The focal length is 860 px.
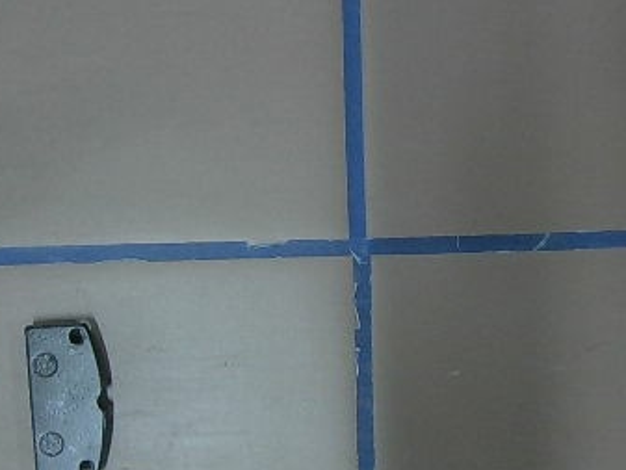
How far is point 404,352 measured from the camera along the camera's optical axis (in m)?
0.49

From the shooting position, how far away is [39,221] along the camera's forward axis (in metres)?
0.49

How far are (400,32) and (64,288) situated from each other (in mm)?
237

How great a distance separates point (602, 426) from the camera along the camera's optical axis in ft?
1.59

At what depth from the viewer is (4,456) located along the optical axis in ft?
1.64

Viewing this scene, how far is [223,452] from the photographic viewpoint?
49.5cm

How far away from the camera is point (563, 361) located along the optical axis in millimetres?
485

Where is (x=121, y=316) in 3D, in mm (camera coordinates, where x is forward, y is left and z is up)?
(493, 108, -46)

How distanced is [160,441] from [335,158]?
0.622 feet

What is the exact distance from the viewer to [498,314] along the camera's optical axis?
0.48 meters

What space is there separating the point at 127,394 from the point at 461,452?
0.638ft

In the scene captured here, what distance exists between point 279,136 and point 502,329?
0.17 meters

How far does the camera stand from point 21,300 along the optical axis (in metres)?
0.49

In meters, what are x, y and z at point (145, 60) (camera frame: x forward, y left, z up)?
(0.486, 0.092, 0.096)

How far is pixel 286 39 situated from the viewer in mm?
483

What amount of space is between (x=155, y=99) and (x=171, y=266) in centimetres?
9.3

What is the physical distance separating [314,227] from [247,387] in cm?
9.9

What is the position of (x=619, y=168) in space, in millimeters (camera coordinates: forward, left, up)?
(479, -173, 38)
